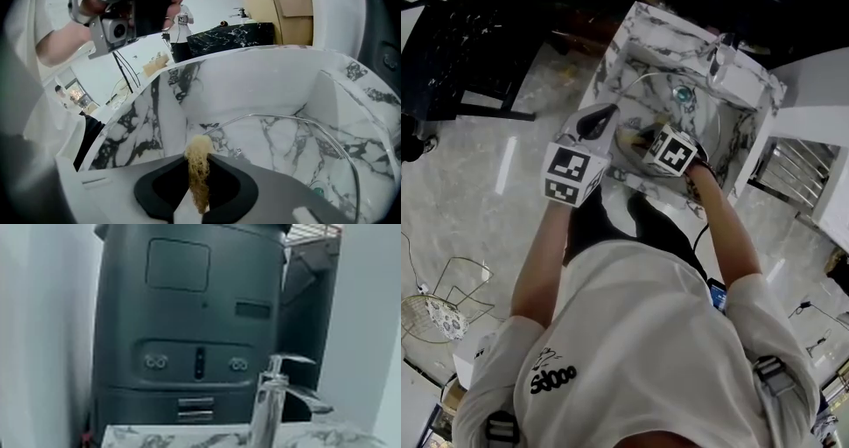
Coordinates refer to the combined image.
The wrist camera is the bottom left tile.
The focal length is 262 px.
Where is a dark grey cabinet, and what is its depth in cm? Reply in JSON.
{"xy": [189, 307], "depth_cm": 66.3}
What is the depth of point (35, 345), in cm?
54.9
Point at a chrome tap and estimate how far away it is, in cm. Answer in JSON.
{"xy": [266, 417], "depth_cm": 36.1}
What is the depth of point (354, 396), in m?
0.621
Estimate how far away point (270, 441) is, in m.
0.371
